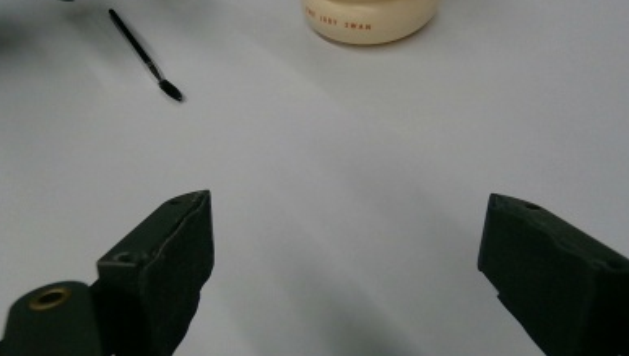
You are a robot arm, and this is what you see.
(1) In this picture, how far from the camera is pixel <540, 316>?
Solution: 2.9 inches
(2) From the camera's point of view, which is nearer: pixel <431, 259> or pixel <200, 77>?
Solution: pixel <431, 259>
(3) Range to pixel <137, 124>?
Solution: 9.3 inches
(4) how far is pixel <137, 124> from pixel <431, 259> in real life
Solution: 8.0 inches
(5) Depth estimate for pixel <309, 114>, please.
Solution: 8.7 inches
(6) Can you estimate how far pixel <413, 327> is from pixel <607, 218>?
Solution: 4.0 inches
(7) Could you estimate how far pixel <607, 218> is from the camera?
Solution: 6.2 inches
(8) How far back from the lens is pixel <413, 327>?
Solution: 5.5 inches
